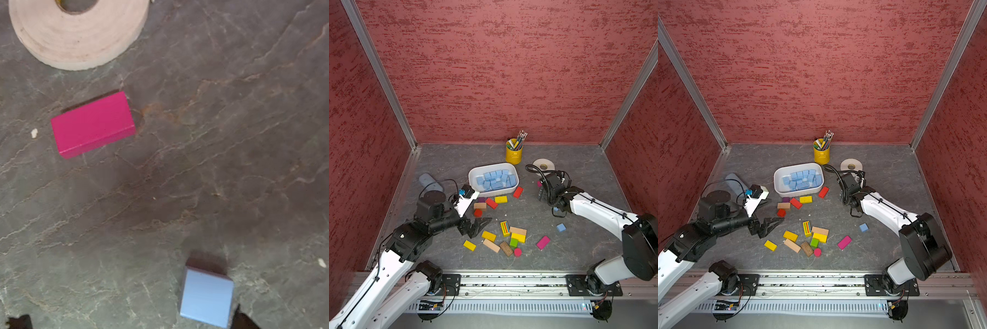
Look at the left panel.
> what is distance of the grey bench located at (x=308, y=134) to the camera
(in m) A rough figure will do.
0.17 m
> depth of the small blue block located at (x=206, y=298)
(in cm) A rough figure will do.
15 cm
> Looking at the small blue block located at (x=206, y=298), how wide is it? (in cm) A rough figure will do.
3 cm
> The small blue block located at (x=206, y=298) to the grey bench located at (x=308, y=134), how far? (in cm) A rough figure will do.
13 cm
